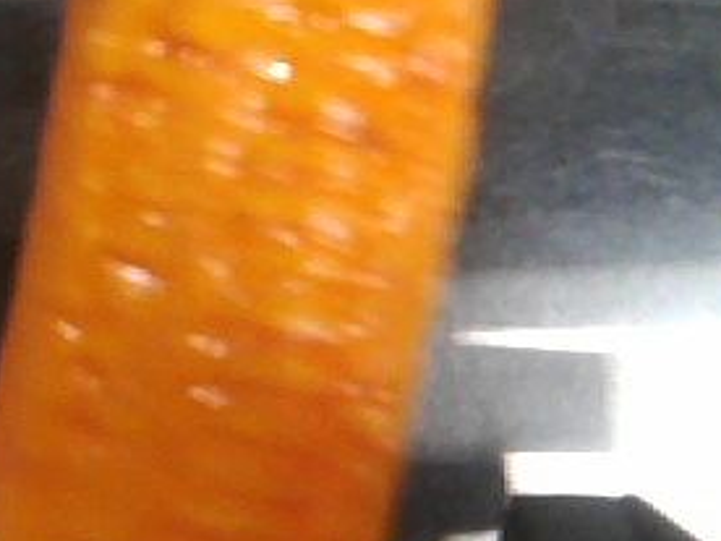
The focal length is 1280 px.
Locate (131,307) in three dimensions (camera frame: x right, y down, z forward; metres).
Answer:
(-0.018, 0.003, 0.099)

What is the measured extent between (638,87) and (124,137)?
0.066 m

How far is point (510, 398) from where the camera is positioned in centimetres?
14.7

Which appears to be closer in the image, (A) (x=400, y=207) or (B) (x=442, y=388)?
(A) (x=400, y=207)

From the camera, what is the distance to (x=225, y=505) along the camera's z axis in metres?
0.101

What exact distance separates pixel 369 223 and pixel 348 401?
0.014 meters

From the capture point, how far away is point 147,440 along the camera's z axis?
10.0cm

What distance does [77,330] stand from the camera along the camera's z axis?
0.327 feet

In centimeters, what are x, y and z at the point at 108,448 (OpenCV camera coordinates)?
(-2.0, 1.4, 10.0)

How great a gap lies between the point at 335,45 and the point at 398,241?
0.016m

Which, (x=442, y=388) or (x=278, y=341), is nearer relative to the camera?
(x=278, y=341)

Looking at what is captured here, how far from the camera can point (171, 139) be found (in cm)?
9.8

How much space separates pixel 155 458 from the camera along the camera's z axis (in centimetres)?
10.0

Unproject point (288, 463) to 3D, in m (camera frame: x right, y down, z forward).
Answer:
(-0.006, 0.015, 0.103)

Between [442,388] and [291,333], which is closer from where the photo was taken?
[291,333]

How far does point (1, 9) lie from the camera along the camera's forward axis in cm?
13.3

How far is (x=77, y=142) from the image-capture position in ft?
0.326

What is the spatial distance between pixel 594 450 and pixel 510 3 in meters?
0.050

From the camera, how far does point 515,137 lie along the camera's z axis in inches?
5.61

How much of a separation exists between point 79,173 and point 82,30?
1.2 cm
